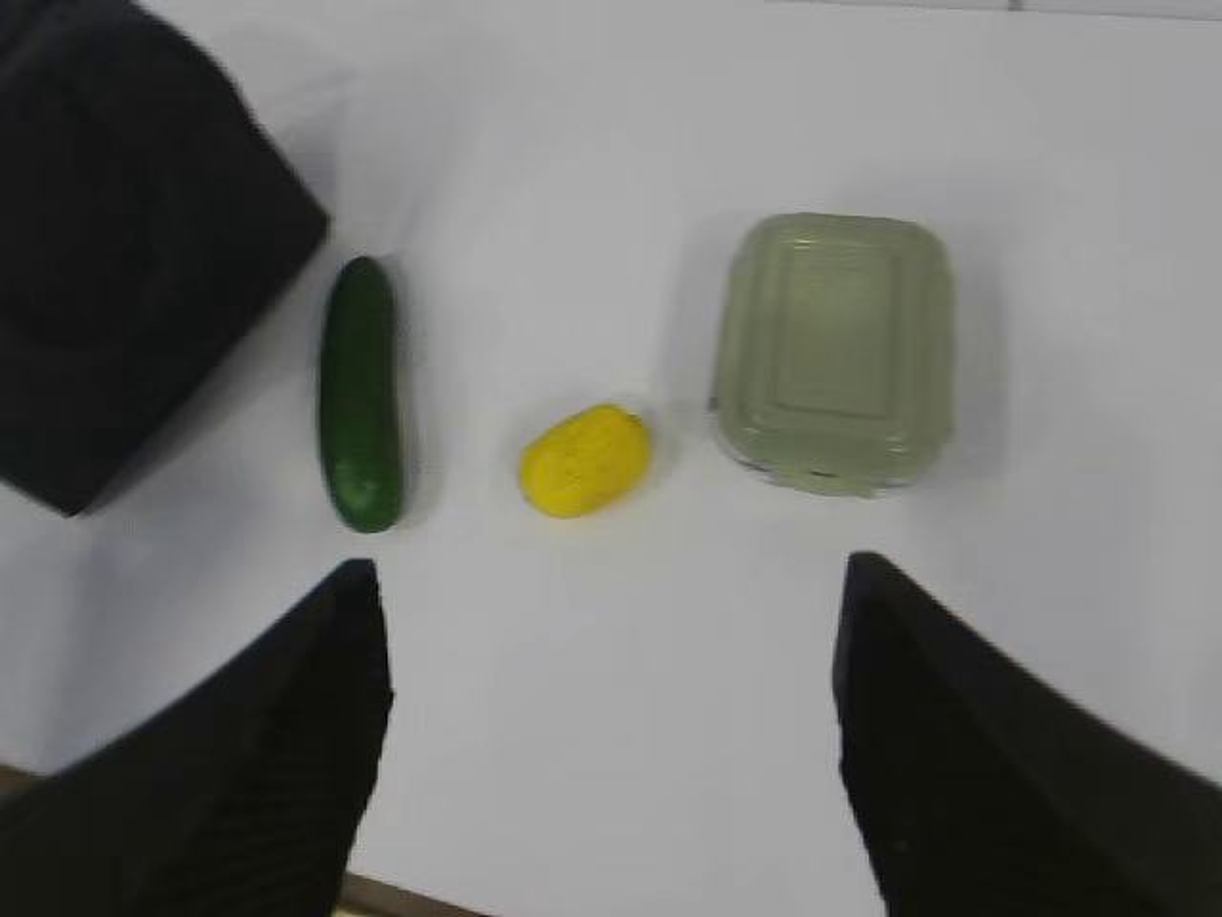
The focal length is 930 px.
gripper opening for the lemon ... 5 centimeters
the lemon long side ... 7 centimeters
